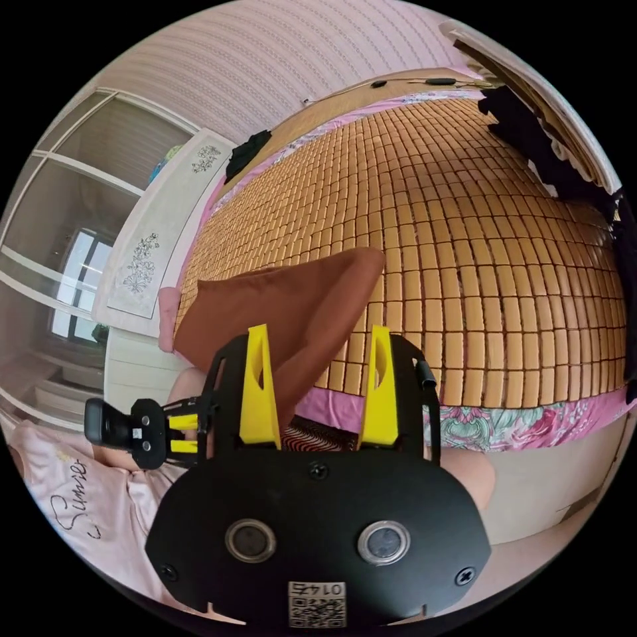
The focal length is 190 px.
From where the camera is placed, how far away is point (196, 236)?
113.3cm

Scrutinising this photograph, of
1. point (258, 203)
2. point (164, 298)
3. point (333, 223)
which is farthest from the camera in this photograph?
point (164, 298)

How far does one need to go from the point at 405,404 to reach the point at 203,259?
42.55 inches

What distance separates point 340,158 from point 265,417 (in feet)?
2.076

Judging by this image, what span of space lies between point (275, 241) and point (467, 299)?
1.503ft

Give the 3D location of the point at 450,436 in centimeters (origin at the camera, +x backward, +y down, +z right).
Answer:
(-17.5, 13.8, 16.4)

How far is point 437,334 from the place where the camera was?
0.674 feet

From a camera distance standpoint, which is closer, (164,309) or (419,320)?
(419,320)

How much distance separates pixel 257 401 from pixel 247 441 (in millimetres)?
18

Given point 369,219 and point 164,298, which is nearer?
point 369,219

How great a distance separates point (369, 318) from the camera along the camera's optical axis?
0.263 meters

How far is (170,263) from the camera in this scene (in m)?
1.066

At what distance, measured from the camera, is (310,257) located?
36.7 cm

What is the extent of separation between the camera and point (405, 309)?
235 millimetres

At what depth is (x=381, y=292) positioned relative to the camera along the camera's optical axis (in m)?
0.260

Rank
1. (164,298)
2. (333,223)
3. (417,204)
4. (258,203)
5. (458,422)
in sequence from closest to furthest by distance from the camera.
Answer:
1. (458,422)
2. (417,204)
3. (333,223)
4. (258,203)
5. (164,298)

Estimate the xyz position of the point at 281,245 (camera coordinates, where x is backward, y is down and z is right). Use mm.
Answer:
(-444, -208, -99)

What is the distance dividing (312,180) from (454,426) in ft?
2.136

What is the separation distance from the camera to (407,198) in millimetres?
264

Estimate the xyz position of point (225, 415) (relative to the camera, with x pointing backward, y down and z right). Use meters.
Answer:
(-0.064, 0.036, -0.038)

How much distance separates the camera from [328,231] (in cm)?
35.5

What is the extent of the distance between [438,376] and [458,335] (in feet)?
0.183

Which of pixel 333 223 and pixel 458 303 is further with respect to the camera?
pixel 333 223
